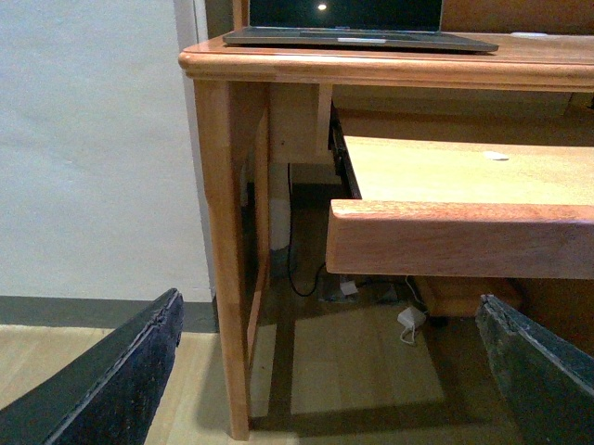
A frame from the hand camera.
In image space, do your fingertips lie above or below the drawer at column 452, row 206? Below.
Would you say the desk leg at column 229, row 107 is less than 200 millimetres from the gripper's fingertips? No.
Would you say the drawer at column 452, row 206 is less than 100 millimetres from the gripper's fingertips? No.
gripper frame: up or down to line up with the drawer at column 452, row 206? Down.
